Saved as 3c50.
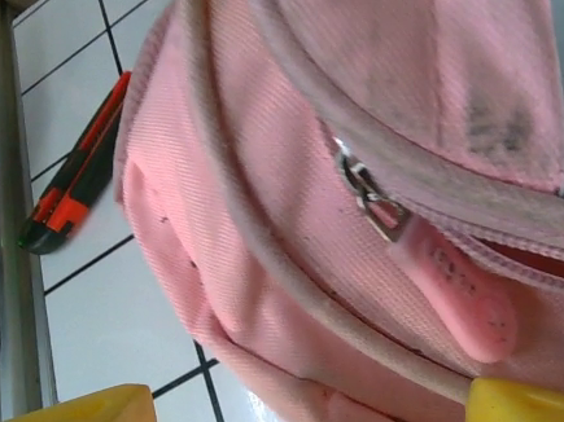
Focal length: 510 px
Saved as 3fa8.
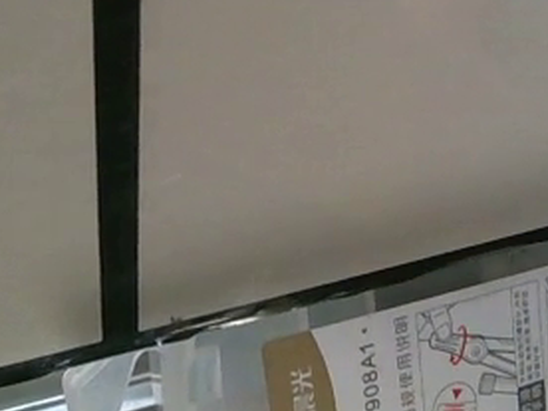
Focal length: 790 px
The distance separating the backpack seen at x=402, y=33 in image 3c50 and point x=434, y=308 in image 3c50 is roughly 4.4 centimeters.
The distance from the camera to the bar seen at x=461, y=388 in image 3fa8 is 11.2 centimeters.
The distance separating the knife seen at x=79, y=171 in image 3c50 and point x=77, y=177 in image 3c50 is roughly 0.5 centimeters.
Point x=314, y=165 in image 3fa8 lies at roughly 8.1 centimeters from the camera.
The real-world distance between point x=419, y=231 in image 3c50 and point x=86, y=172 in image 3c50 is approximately 30.5 centimeters.
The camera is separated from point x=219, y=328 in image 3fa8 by 8.9 centimeters.
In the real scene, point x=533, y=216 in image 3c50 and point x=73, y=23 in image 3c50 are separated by 47.3 centimeters, point to point.
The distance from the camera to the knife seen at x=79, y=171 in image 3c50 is 34.6 centimeters.
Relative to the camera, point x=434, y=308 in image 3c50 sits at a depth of 8.4 centimeters.
